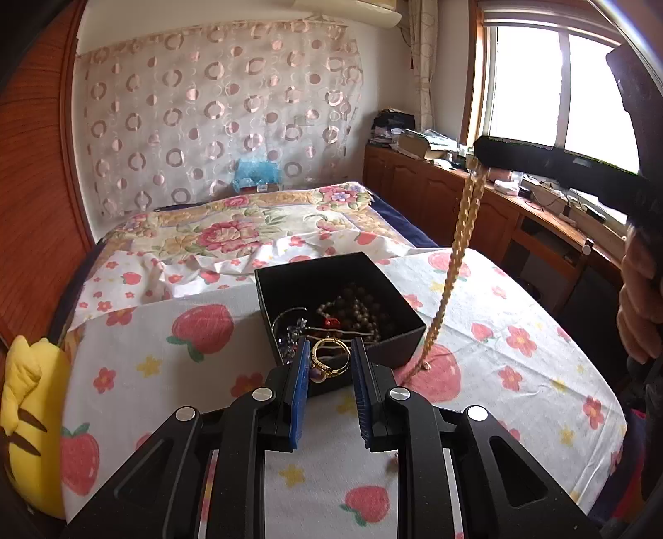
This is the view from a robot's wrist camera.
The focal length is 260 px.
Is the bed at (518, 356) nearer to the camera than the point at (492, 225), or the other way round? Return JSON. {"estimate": "bed at (518, 356)"}
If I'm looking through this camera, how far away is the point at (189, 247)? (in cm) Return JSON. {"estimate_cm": 90.5}
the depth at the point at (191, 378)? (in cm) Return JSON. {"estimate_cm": 20.9}
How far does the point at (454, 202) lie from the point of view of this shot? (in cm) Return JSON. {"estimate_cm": 139.6}
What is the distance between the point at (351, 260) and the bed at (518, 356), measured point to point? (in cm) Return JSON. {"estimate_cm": 24.9}
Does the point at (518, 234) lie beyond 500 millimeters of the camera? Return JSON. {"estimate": true}
